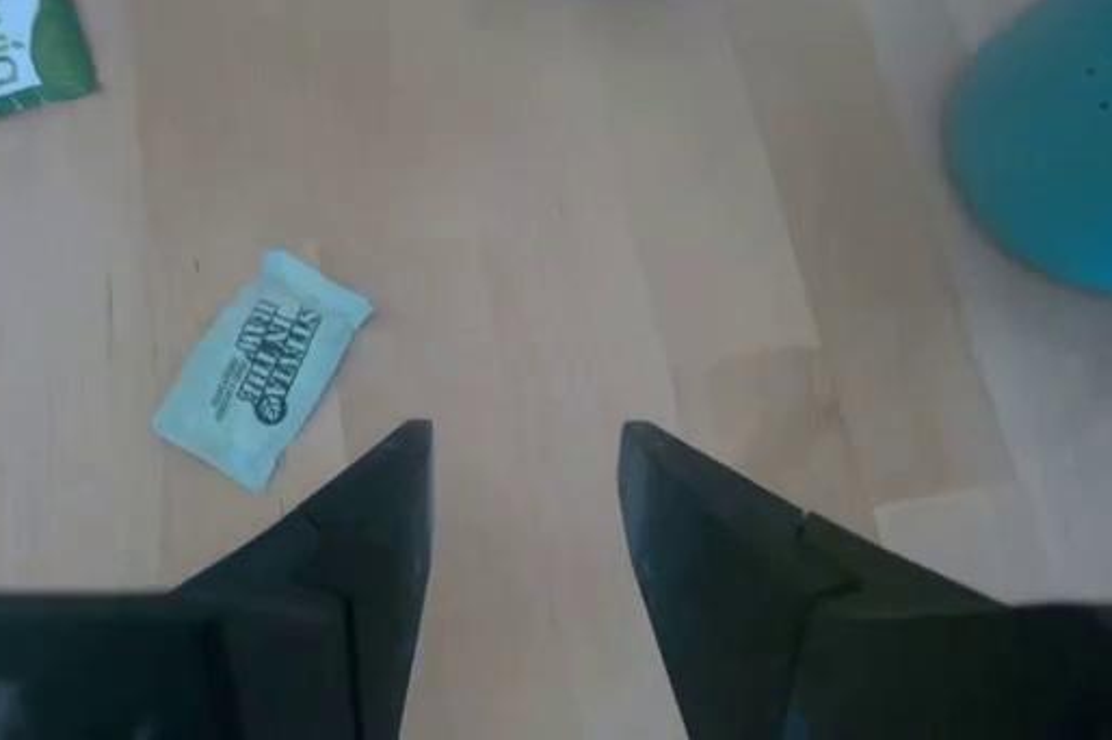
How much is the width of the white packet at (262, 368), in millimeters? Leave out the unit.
35
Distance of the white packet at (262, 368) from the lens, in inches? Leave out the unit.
7.3
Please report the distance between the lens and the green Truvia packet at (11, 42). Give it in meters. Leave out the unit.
0.203
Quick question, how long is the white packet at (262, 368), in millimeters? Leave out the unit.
57
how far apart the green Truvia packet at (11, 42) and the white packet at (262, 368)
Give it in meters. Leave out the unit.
0.124
